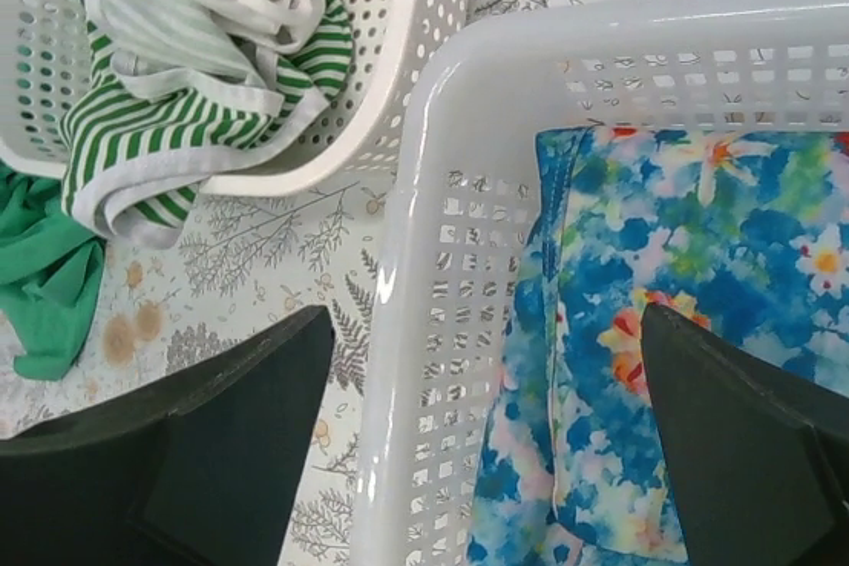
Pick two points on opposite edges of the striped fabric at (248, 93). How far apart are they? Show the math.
True size: about 15.0 cm
Opposite edges: (69, 154), (350, 59)
Size in pixels = sqrt((350 - 69)^2 + (154 - 59)^2) = 297 px
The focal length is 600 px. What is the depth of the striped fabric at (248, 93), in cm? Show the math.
Distance from the camera = focal length * true size / size in pixels = 600 * 15.0 / 297 = 30.3 cm
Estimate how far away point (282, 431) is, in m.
0.113
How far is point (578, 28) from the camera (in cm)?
18.9
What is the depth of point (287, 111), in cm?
32.2
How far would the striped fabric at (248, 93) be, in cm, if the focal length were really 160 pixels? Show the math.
Distance from the camera = focal length * true size / size in pixels = 160 * 15.0 / 297 = 8.1 cm
